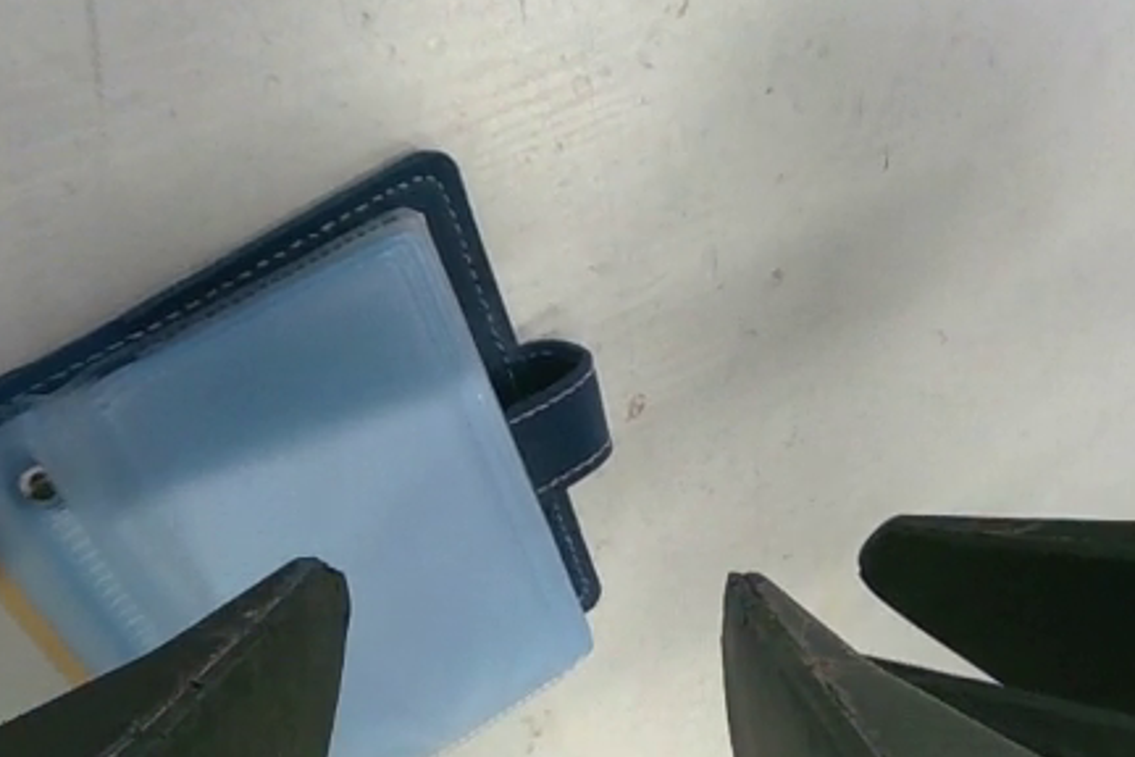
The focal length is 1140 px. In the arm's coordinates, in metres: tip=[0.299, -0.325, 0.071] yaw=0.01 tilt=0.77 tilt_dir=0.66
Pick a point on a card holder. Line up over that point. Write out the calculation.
Card holder: at (313, 413)
Spot straight below the gripper: (351, 459)
Error right in the image: about -0.005 m
Error up in the image: about 0.009 m
Image right, in the arm's axes = (cos(yaw), sin(yaw)) = (cos(0.01), sin(0.01)) = (1.000, 0.010)
Image up, in the arm's axes = (-sin(yaw), cos(yaw)) = (-0.010, 1.000)
Move = error right * image right + error up * image up = -0.005 * (1.000, 0.010) + 0.009 * (-0.010, 1.000) = (-0.005, 0.009) m
Goal = tip + move = (0.299, -0.325) + (-0.005, 0.009) = (0.294, -0.316) m
Distance to move = sqrt((-0.005)^2 + 0.009^2) = 0.010 m
Lined up already (within 0.02 m)? 0.010 < 0.02, so yes
